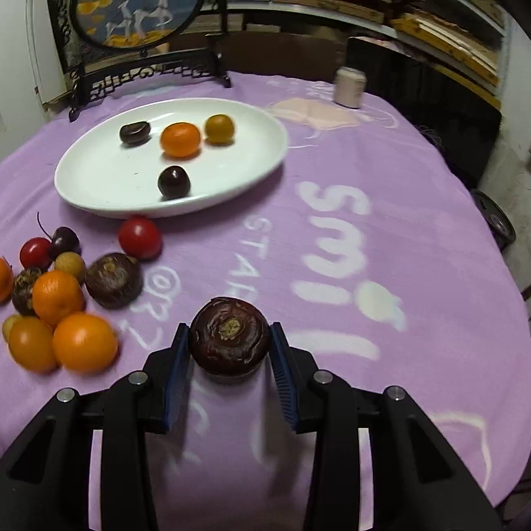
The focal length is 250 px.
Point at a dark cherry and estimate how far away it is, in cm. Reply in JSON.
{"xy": [174, 181], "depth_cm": 18.4}
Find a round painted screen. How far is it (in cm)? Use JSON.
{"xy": [137, 61], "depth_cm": 41.1}
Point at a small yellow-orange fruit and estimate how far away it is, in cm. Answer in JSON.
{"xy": [219, 128], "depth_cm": 24.6}
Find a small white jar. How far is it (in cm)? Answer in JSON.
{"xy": [350, 88], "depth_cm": 37.8}
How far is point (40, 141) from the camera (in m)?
0.36
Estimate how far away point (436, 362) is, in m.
0.12
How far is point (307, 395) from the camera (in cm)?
7.2
